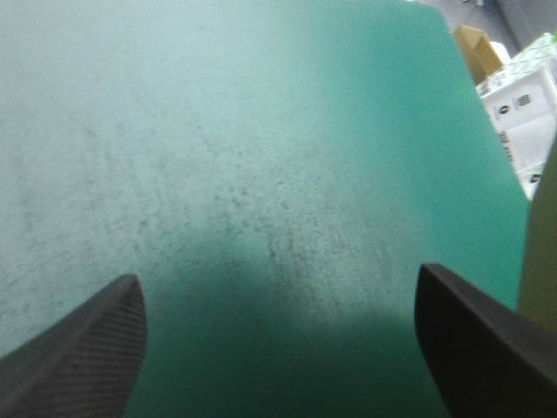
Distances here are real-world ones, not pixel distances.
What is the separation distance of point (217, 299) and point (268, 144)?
18.0cm

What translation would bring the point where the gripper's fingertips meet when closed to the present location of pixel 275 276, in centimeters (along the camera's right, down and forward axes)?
(-0.1, 5.1, 28.1)

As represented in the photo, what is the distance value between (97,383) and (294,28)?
21.67 inches

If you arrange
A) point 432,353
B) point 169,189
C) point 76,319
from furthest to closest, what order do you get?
1. point 169,189
2. point 432,353
3. point 76,319

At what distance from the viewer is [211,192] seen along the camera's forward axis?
393 millimetres

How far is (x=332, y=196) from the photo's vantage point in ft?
1.626

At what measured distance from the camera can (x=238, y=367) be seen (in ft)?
1.126

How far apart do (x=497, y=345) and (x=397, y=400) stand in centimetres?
40.5

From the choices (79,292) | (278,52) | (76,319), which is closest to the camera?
(76,319)

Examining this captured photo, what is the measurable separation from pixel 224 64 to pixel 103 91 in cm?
14.7

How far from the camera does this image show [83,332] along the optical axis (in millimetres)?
87

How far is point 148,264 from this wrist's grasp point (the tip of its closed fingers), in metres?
0.235

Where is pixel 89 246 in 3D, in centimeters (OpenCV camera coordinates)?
(-13.3, 4.2, 30.9)

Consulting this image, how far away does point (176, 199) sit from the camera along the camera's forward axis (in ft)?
1.205

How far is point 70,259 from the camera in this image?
0.980ft

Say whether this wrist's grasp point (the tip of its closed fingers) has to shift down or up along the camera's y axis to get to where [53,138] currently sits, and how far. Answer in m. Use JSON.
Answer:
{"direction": "up", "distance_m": 0.068}

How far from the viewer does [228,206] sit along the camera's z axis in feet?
1.307

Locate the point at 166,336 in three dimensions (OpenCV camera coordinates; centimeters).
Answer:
(-8.0, 11.0, 31.8)

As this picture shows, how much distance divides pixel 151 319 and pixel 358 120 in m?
0.388

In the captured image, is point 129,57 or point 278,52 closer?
point 129,57

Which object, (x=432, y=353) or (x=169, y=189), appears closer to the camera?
(x=432, y=353)

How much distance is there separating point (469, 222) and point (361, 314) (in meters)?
0.315

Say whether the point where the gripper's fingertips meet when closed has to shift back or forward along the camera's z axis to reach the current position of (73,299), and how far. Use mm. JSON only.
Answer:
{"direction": "forward", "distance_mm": 171}

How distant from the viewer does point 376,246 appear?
50.9cm

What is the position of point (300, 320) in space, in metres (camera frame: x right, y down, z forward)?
(0.024, 0.123, 0.400)

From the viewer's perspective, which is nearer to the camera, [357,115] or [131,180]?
[131,180]

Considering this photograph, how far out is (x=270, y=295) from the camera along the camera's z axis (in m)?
0.390
